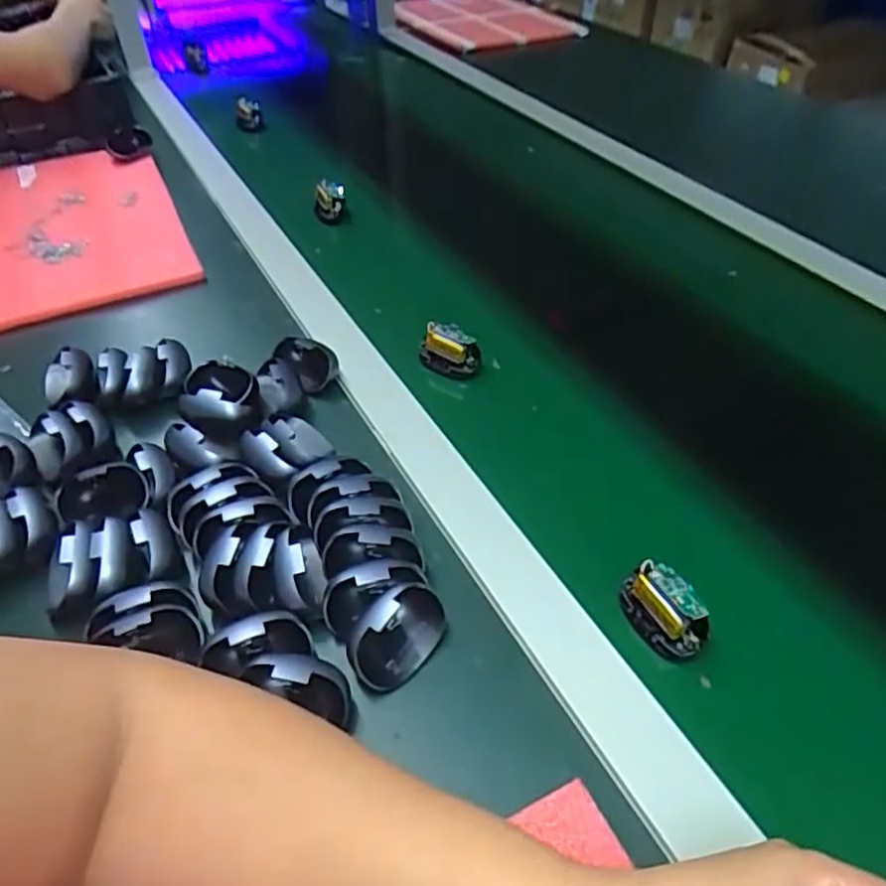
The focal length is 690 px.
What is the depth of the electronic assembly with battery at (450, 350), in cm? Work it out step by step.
Endpoints: (419, 355), (481, 355)
True span ~ 5.0 cm
Span in the image = 481 - 419 = 62 px
Depth = focal length * true span / span in the image = 690 * 5.0 / 62 = 55.6 cm
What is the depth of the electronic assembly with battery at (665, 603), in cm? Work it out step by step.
Endpoints: (629, 575), (702, 648)
True span ~ 5.6 cm
Span in the image = sqrt((702 - 629)**2 + (648 - 575)**2) = 103 px
Depth = focal length * true span / span in the image = 690 * 5.6 / 103 = 37.5 cm
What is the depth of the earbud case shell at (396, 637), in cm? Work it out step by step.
Endpoints: (434, 593), (357, 678)
True span ~ 6.1 cm
Span in the image = sqrt((434 - 357)**2 + (678 - 593)**2) = 115 px
Depth = focal length * true span / span in the image = 690 * 6.1 / 115 = 36.6 cm
